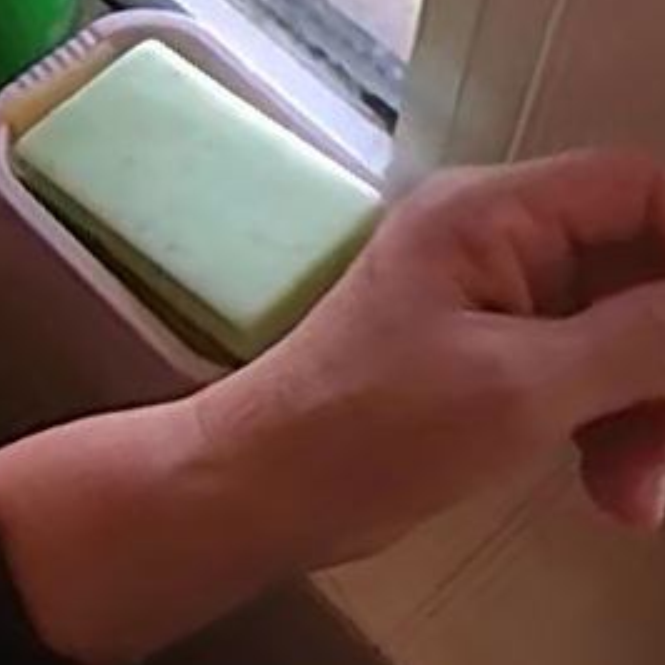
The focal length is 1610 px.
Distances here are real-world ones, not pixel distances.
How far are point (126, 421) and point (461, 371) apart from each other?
0.277ft

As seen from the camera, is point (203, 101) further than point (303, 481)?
Yes

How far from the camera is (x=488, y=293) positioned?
0.347 meters

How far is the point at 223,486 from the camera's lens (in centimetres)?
35.7

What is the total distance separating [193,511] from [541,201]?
102mm

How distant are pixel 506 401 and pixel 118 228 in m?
0.211

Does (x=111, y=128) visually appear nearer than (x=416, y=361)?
No

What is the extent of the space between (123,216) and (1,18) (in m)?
0.108

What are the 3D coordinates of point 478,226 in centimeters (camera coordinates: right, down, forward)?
(3.1, -2.3, 34.8)

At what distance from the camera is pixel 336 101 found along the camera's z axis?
0.581 m

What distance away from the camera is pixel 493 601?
1.728 feet

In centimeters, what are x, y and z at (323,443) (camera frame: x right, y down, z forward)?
(-0.2, 2.4, 34.9)

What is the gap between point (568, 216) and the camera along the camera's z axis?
35.1 cm

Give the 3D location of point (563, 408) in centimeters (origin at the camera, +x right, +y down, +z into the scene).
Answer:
(4.8, 1.5, 34.3)

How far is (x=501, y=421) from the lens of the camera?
0.341 metres

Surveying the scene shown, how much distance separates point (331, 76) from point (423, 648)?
0.664ft

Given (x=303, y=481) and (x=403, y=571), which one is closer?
(x=303, y=481)

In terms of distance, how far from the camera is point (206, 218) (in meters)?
0.515

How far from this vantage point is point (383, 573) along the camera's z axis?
522mm

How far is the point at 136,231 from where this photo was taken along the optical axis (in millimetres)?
513

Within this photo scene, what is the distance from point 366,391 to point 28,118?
0.772 feet
